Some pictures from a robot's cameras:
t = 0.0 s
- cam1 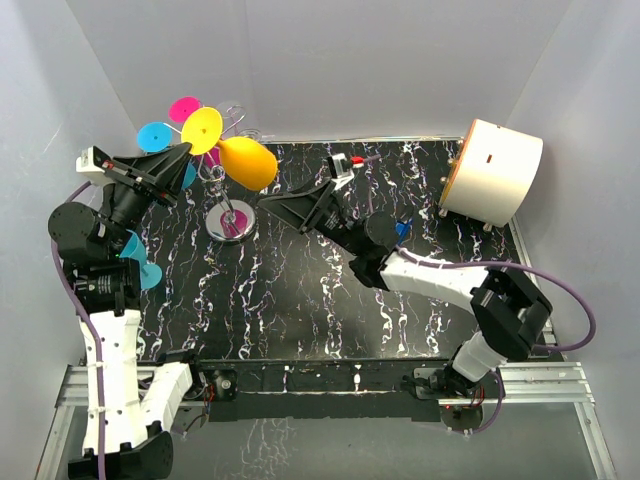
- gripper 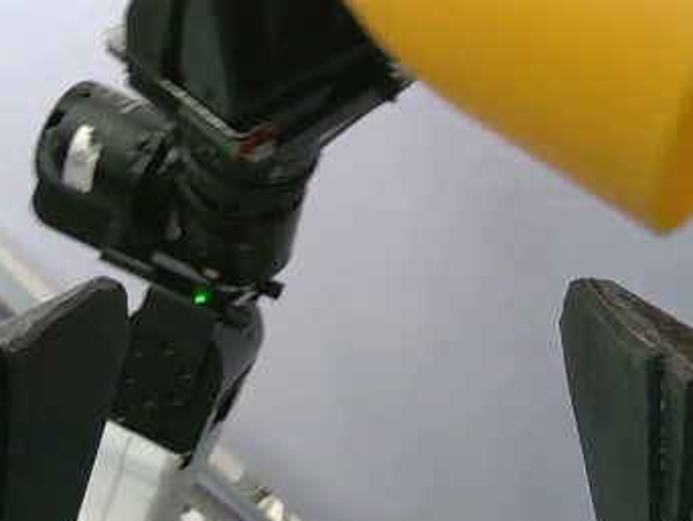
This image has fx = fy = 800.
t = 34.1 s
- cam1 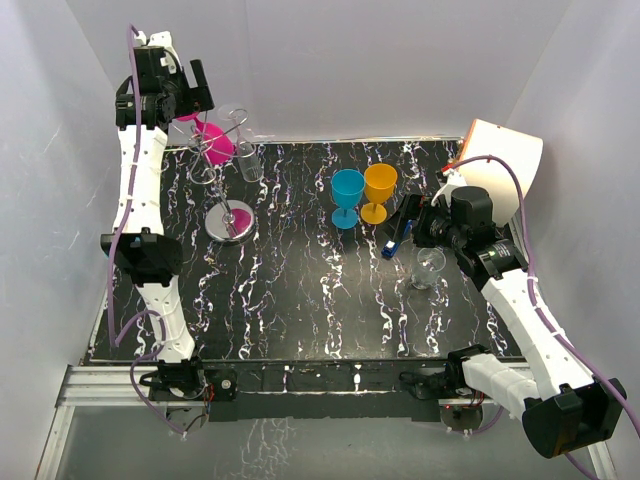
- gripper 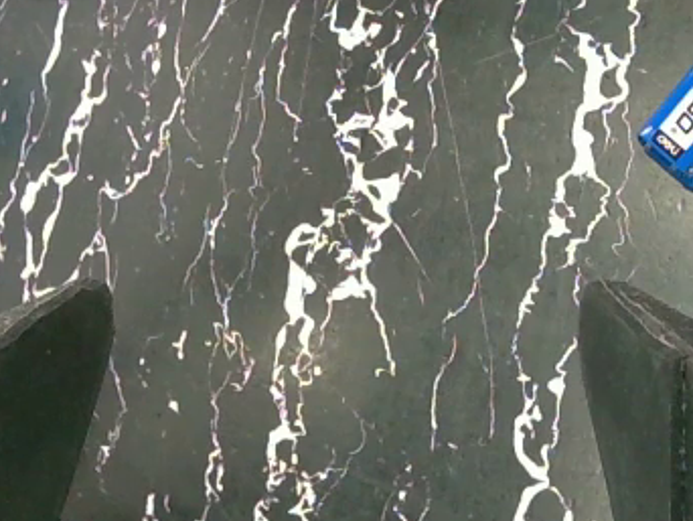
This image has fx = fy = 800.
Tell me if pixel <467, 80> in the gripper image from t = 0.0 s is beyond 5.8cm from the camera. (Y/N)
Y

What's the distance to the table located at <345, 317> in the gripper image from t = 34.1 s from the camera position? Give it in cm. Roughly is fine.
The camera is 40cm from the table located at <345, 317> in the gripper image from t = 34.1 s.

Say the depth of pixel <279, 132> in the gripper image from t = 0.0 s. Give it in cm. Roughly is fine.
Somewhere near 28cm.

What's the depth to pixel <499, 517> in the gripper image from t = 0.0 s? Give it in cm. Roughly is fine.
Depth: 73cm.

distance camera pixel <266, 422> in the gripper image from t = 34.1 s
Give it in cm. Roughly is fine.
The camera is 42cm from pixel <266, 422> in the gripper image from t = 34.1 s.

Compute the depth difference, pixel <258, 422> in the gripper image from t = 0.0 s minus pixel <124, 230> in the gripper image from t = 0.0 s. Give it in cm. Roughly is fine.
Around 40cm deeper.

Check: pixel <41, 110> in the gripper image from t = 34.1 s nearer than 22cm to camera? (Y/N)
N

